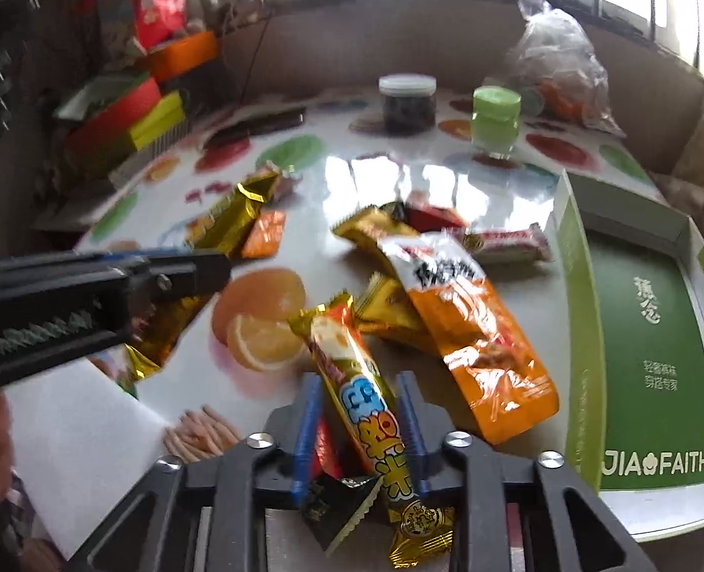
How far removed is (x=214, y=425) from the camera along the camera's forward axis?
14.1 cm

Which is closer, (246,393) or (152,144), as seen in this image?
(246,393)

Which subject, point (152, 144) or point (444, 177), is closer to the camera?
point (444, 177)

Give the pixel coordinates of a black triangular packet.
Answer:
(341, 509)

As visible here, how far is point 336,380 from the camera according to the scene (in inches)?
4.92

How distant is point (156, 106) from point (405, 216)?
1.819ft

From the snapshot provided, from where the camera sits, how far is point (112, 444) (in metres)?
0.130

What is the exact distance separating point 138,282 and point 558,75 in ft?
1.705

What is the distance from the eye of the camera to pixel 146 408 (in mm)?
148

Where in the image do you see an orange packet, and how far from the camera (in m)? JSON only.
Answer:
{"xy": [477, 331], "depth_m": 0.124}

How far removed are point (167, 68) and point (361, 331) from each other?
0.664m

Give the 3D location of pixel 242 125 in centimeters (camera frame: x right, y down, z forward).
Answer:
(-17.5, -25.9, 42.5)

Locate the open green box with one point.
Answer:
(658, 361)

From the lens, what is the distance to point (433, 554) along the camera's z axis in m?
0.079

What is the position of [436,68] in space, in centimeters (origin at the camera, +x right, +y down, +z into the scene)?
(15.9, -42.0, 47.1)

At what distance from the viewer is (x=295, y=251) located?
217 mm

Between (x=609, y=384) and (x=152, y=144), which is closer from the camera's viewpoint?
(x=609, y=384)

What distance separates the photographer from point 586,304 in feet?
0.414

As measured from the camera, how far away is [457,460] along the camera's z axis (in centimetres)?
6.8

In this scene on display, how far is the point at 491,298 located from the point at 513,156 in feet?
0.743
